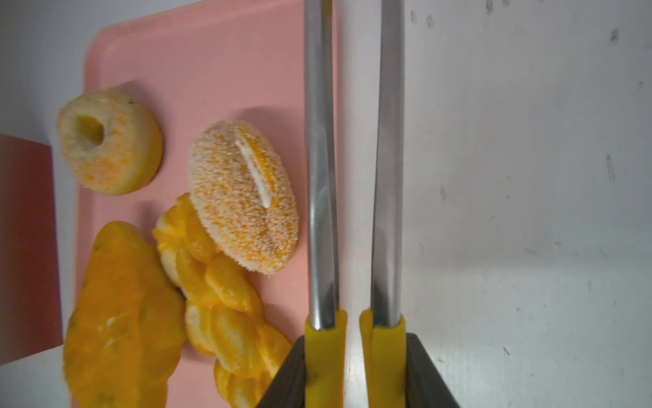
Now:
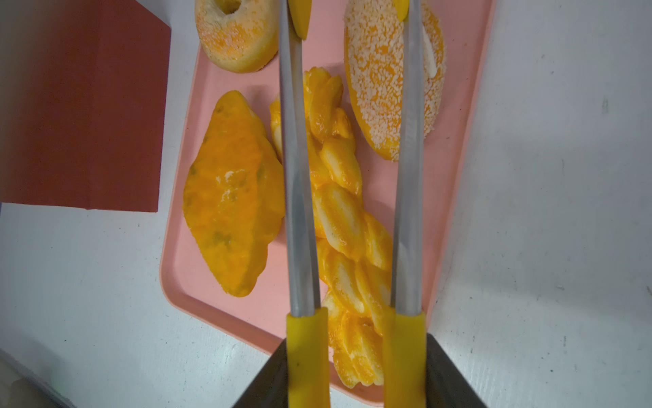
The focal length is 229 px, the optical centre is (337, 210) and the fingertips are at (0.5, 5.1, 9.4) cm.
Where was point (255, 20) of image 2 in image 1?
[122, 152]
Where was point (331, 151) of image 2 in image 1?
[211, 278]
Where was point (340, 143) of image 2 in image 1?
[220, 266]
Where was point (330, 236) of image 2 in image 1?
[224, 363]
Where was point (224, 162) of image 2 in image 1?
[105, 307]
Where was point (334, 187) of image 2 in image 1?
[222, 311]
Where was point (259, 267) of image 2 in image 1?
out of view
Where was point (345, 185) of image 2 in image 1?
[232, 305]
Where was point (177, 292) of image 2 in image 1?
out of view
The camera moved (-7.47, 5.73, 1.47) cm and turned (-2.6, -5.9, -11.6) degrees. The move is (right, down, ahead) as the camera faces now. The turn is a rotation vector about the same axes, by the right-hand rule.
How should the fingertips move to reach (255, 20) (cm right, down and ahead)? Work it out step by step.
Match in image 1: (122, 152)
Lens distortion: small, but non-square pixels can throw off triangulation
Depth ≈ 18.6 cm
Right of the camera ≈ -6.7 cm
Down from the camera ≈ -14.5 cm
From the fingertips = (right, down, depth) − fingertips = (-6.7, -14.5, 18.6) − (0.5, 5.1, 9.4) = (-7.2, -19.6, 9.2) cm
Between the fingers? no
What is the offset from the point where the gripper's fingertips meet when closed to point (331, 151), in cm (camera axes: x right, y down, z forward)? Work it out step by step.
Match in image 1: (211, 278)
Lens distortion: small
Corrected for the turn = (211, 278) rotated by (2.6, 5.9, 11.6) degrees = (232, 241)
Disparity in x = 232 − 331 = -99 px
Pixels from centre = 232 − 337 = -105 px
Depth = (focal length × move right − pixels from centre × move ahead) ÷ disparity = (229 × (-7.47) − (-105) × 1.47) ÷ (-99) = (-1710.63 − (-154.35)) ÷ (-99) = -1556.28 ÷ (-99) = 15.7 cm
Right of the camera ≈ -0.4 cm
Down from the camera ≈ -3.9 cm
From the fingertips = (right, down, depth) − fingertips = (-0.4, -3.9, 15.7) − (0.5, 5.1, 9.4) = (-0.9, -9.0, 6.3) cm
Between the fingers? no
